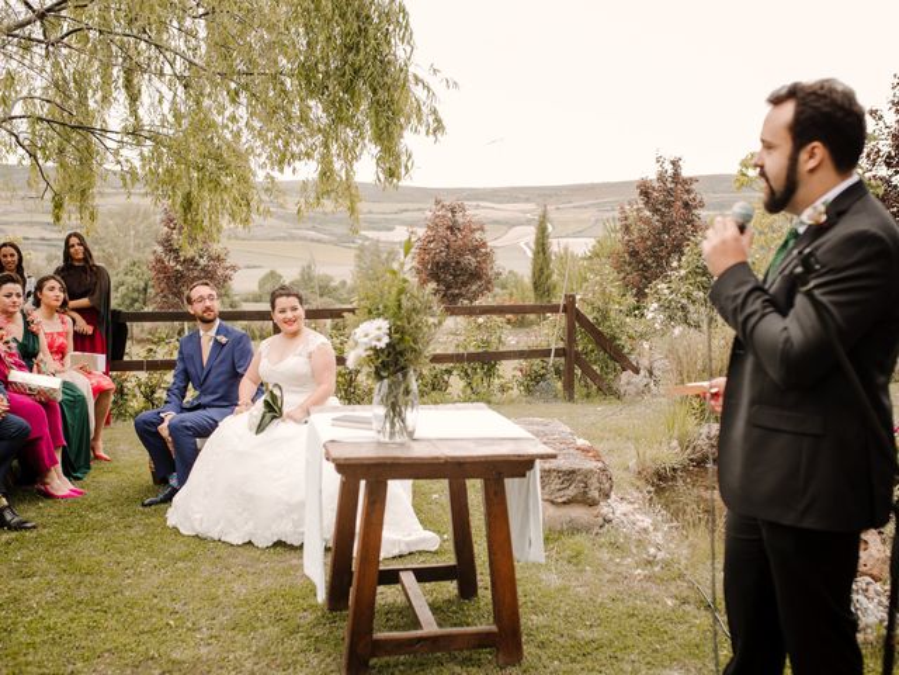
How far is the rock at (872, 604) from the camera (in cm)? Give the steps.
Edges: (868, 576), (868, 641)
Physical size ≈ 29.0 cm
Size in the image = 641 - 576 = 65 px
Focal length ≈ 800 px
Depth = focal length × physical size / size in the image = 800 × 29.0 / 65 = 356.9 cm
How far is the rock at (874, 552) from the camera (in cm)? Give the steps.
Edges: (880, 530), (876, 581)
Physical size ≈ 25.2 cm
Size in the image = √((880 - 876)² + (581 - 530)²) = 51 px
Depth = focal length × physical size / size in the image = 800 × 25.2 / 51 = 395.3 cm
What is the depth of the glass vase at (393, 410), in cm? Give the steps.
Edges: (398, 372), (398, 441)
Physical size ≈ 27.9 cm
Size in the image = 441 - 372 = 69 px
Depth = focal length × physical size / size in the image = 800 × 27.9 / 69 = 323.5 cm
